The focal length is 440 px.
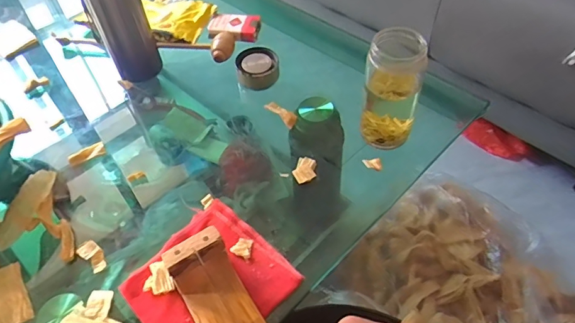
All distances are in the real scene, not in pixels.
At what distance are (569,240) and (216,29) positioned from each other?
944 mm

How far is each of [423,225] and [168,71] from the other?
2.458ft

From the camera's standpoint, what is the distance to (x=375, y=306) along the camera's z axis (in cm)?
78.1

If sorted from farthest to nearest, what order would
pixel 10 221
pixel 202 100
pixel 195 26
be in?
pixel 202 100 > pixel 195 26 > pixel 10 221

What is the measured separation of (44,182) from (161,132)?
38.2 cm

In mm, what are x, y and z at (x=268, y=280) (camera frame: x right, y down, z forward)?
(-21, 132, 485)

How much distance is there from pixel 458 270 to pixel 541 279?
0.538ft

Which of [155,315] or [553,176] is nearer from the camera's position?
[155,315]

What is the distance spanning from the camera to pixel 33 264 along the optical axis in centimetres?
84.4

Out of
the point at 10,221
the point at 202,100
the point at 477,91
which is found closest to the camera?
the point at 10,221

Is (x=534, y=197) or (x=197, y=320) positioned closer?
(x=197, y=320)

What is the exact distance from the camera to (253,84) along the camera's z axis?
677 mm

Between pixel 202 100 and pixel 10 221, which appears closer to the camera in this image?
pixel 10 221

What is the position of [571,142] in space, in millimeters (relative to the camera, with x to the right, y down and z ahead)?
(659, -43, 1015)

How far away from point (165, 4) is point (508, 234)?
838mm

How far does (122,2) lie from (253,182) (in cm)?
38.7

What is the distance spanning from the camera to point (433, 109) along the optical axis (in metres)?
0.741

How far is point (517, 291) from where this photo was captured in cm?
87.1

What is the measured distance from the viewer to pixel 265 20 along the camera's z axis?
1.141 m

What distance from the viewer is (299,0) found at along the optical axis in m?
1.248

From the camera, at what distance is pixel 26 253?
846 mm

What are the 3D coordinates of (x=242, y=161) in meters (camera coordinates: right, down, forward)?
(-0.088, -0.001, 0.858)

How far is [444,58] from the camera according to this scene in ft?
3.575
